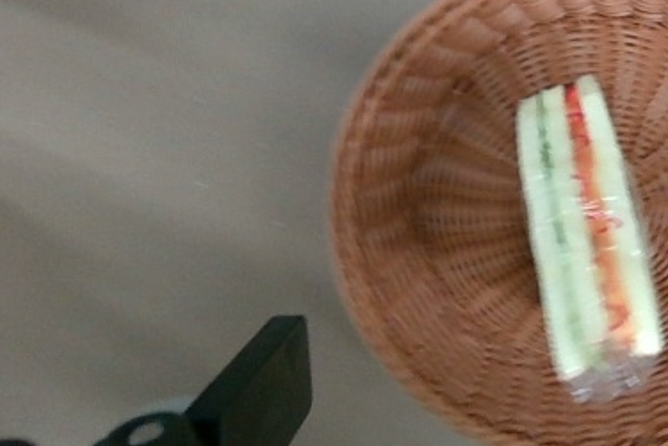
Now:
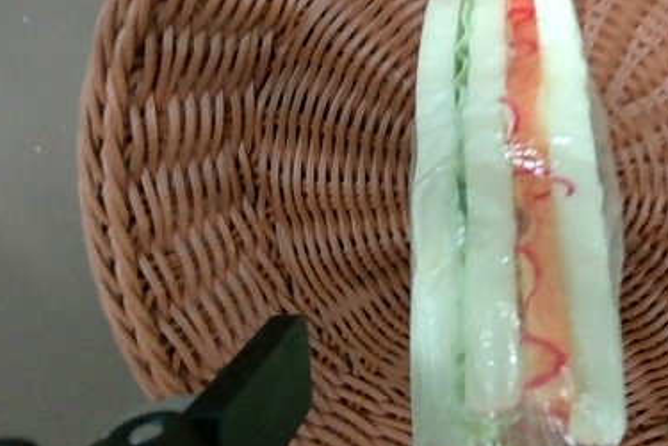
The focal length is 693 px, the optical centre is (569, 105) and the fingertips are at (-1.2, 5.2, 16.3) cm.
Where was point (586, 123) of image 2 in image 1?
[623, 185]
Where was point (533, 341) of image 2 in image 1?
[610, 307]
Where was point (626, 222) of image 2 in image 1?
[653, 230]
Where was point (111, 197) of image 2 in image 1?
[349, 205]
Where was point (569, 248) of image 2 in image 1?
[622, 256]
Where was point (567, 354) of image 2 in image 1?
[629, 310]
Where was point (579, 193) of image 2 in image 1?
[624, 226]
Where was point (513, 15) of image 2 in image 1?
[571, 118]
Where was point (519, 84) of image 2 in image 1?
[582, 166]
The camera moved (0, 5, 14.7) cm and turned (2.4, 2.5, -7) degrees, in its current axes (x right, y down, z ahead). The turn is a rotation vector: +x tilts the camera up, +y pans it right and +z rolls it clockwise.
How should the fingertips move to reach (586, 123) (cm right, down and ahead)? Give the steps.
Match in image 1: (623, 185)
Lens distortion: small
With the camera's turn undone = (623, 185) rotated by (-2.4, -2.5, 7) degrees = (581, 218)
Shift in y = 218 - 123 = 95 px
Pixels from centre = 218 - 105 = 113 px
Depth = (focal length * move down - pixels from centre * move ahead) / shift = (693 * 5 - 113 * 14.7) / 95 = (3465 - 1661.1) / 95 = 1803.9 / 95 = 19.0 cm
Right of the camera = (x - centre x) * depth / focal length = (586 - 569) * 19.0 / 693 = 0.5 cm
Down from the camera = (y - centre y) * depth / focal length = (123 - 105) * 19.0 / 693 = 0.5 cm
From the fingertips = (right, down, depth) - fingertips = (0.5, 0.5, 19.0) - (-1.2, 5.2, 16.3) = (1.7, -4.7, 2.7) cm
Between the fingers? no
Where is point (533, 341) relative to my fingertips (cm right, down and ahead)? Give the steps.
Match in image 1: (610, 307)
Lens distortion: small, but the parallax is too slight for a reliable depth
Estimated depth ≈ 15.5 cm
Right of the camera = (x - centre x) * depth / focal length = (533 - 569) * 15.5 / 693 = -0.8 cm
Down from the camera = (y - centre y) * depth / focal length = (341 - 105) * 15.5 / 693 = 5.3 cm
From the fingertips = (right, down, depth) - fingertips = (-0.8, 5.3, 15.5) - (-1.2, 5.2, 16.3) = (0.4, 0.1, -0.8) cm
Between the fingers? yes
